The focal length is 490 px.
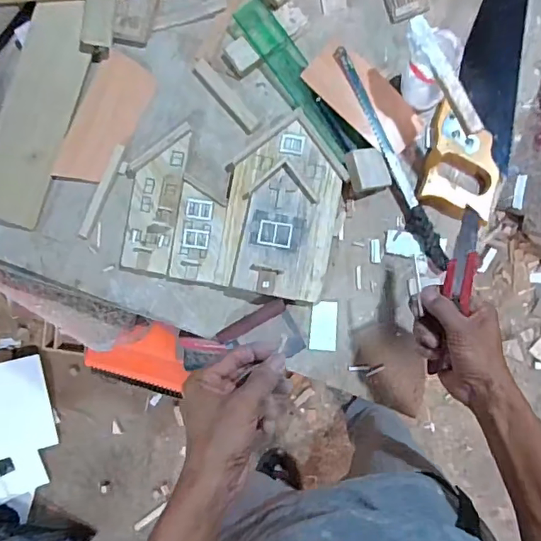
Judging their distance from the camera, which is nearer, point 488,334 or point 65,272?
point 488,334

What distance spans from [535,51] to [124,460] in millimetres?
1396

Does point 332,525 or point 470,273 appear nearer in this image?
point 332,525

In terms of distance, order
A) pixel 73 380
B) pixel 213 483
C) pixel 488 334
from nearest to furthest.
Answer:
pixel 213 483 → pixel 488 334 → pixel 73 380

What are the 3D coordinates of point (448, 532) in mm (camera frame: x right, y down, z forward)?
(149, 218, 395)

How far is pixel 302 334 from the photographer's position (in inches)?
25.51

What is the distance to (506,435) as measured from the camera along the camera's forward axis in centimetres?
43.6

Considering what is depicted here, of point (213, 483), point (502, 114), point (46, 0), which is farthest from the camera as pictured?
point (46, 0)

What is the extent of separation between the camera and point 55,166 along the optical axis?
70.9 cm

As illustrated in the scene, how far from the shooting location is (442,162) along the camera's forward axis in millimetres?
635

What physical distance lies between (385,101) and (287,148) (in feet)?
0.46

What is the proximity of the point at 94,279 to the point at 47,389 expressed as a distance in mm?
924

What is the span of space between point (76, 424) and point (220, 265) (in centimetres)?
105.5

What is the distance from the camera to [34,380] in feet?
4.76

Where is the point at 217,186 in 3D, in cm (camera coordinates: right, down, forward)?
(-6.9, -11.1, 66.8)

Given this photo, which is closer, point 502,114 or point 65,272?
point 502,114

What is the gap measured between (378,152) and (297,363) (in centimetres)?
29.6

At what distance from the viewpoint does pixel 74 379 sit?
1.45 m

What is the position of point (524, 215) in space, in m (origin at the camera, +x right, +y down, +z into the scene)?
(0.633, -0.136, 1.191)

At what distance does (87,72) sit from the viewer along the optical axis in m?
0.72

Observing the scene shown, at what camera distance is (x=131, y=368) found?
4.664ft

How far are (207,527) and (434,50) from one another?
1.732ft

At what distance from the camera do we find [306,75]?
661mm
